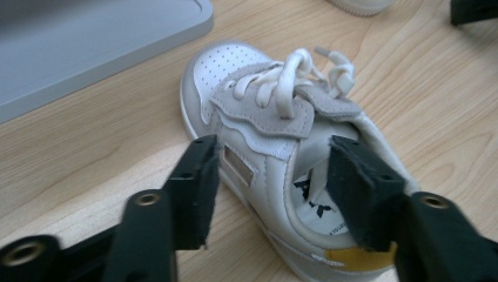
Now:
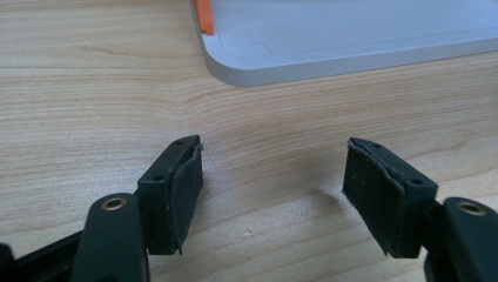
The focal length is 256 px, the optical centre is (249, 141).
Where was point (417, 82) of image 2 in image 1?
[92, 102]
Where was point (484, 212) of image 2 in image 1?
on the gripper
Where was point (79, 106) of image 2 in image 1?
out of view
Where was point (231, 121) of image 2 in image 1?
out of view
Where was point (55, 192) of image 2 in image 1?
out of view
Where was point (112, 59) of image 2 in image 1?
out of view
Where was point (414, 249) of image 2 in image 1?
on the gripper
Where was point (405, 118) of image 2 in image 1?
[69, 142]
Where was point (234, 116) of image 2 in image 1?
out of view
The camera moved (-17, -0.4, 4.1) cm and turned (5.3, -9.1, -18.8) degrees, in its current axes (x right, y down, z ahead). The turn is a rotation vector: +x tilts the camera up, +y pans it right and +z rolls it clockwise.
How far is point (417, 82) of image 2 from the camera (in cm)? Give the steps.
Same point in image 1: (92, 102)
Lens distortion: small
Without the rotation = (92, 102) rotated by (-5.3, 9.1, 18.8) degrees = (160, 90)
Shift in x = 160 - 417 = -257 px
Pixels from centre = 160 - 249 = -89 px
Depth = (focal length * move right - pixels from centre * move ahead) / shift = (256 * (-17) - (-89) * 4.1) / (-257) = (-4352 - (-364.9)) / (-257) = -3987.1 / (-257) = 15.5 cm
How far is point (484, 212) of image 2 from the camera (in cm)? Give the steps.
Same point in image 1: it moves with the camera, so can't triangulate
Depth ~ 6.0 cm
